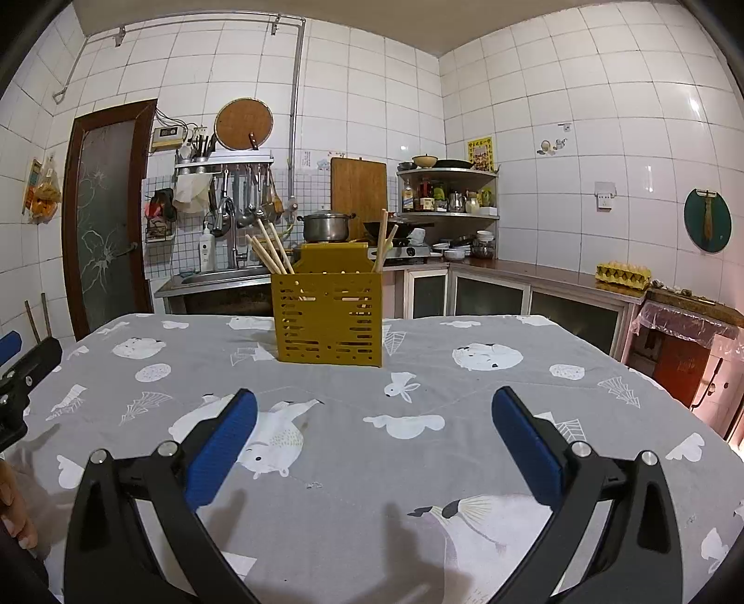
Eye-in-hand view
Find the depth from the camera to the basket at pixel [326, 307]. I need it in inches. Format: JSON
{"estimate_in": 15.0}
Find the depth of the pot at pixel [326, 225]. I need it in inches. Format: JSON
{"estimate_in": 56.0}
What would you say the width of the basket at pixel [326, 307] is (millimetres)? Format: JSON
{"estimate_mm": 151}
